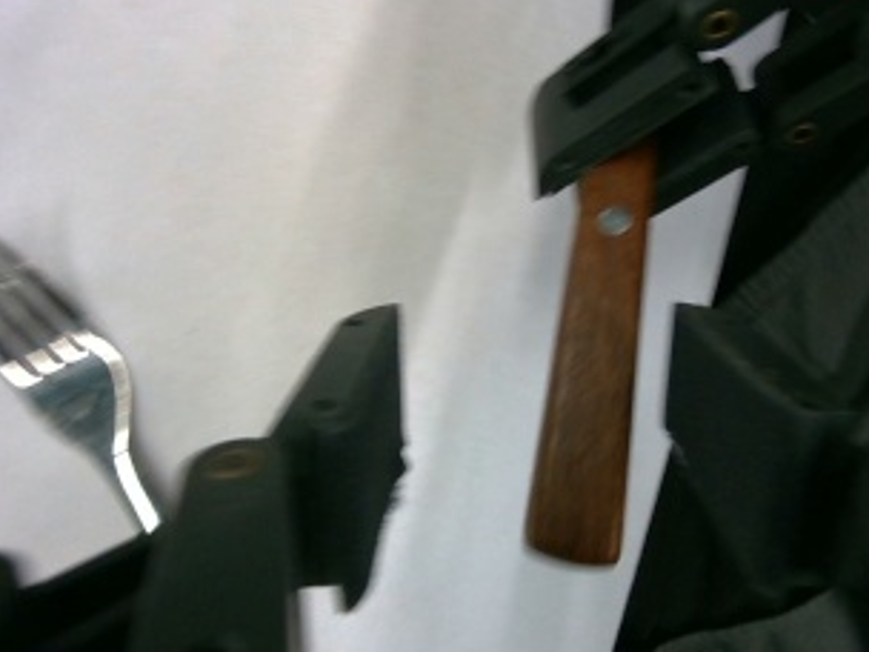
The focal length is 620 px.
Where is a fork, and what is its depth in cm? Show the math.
Position in the image: (35, 344)
Opposite edges: (20, 391), (89, 327)
Size in pixels = √((89 − 20)² + (391 − 327)²) = 94 px
Physical size ≈ 2.4 cm
Distance from the camera = focal length × physical size / size in pixels = 620 × 2.4 / 94 = 15.8 cm
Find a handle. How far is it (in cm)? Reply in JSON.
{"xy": [590, 396], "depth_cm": 11.8}
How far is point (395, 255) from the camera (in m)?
0.18
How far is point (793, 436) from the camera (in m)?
0.07
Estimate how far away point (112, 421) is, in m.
0.17
